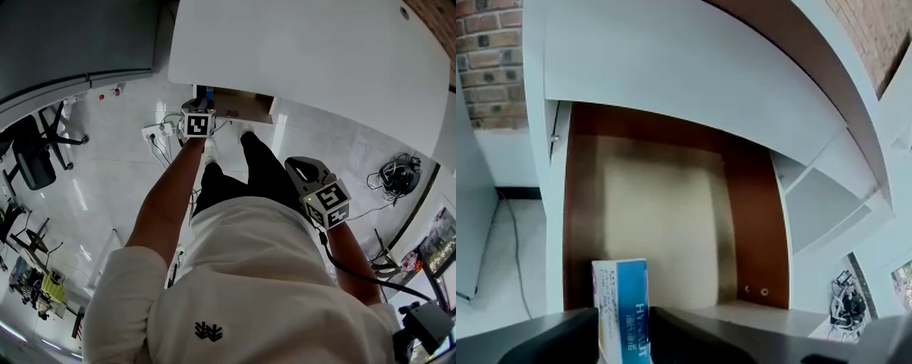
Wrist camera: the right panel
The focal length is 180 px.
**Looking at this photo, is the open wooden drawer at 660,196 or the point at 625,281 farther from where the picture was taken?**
The open wooden drawer at 660,196

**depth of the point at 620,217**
About 249 millimetres

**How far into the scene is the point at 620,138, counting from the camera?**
About 312 millimetres

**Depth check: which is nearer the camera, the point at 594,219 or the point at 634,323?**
The point at 634,323

